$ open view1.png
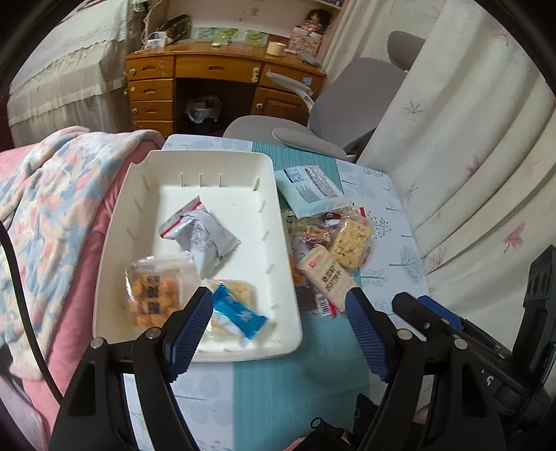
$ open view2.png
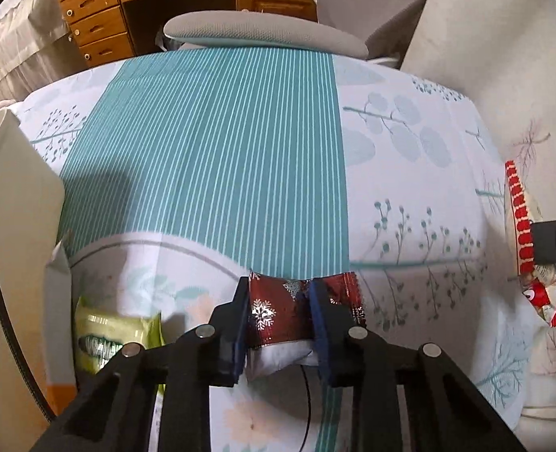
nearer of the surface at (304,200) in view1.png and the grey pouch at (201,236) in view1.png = The grey pouch at (201,236) in view1.png.
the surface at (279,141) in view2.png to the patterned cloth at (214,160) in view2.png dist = 4.6 centimetres.
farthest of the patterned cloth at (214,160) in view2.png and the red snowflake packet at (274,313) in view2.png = The patterned cloth.
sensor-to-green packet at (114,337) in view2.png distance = 9.9 centimetres.
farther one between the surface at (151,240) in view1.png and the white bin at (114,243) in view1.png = The surface at (151,240) in view1.png.
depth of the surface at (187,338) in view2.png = 7.3 centimetres.
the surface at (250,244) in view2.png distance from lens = 13.9 centimetres.
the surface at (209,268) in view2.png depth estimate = 13.3 centimetres.
